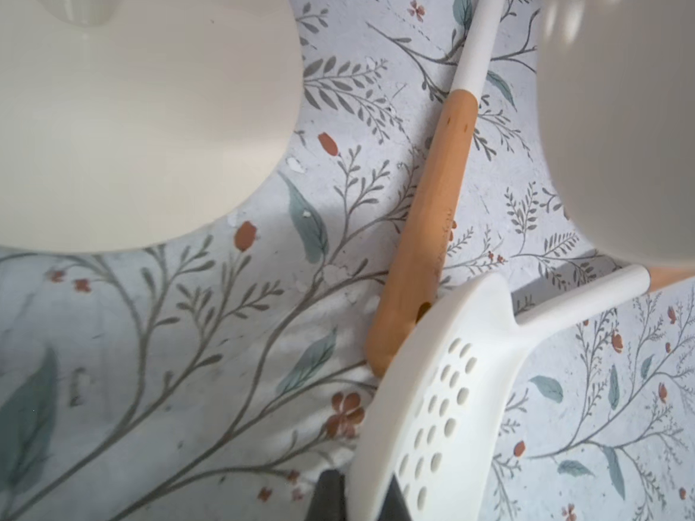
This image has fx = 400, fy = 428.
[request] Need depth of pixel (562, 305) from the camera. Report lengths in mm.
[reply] approximately 185 millimeters
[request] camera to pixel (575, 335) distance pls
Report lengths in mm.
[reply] approximately 206 millimeters
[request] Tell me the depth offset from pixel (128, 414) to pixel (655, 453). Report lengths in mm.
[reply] approximately 119 millimeters
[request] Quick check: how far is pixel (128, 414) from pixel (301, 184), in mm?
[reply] approximately 85 millimeters
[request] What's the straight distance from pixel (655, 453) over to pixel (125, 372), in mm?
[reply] approximately 281 millimeters
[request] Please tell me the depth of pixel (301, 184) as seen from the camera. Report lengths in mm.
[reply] approximately 145 millimeters
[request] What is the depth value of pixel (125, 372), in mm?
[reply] approximately 110 millimeters
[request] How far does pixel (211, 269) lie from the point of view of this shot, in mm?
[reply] approximately 125 millimeters
